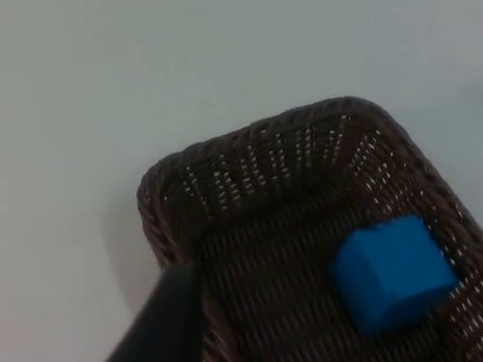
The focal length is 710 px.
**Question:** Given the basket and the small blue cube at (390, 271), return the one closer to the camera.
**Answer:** small blue cube

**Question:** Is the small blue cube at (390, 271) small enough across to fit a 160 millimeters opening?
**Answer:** yes

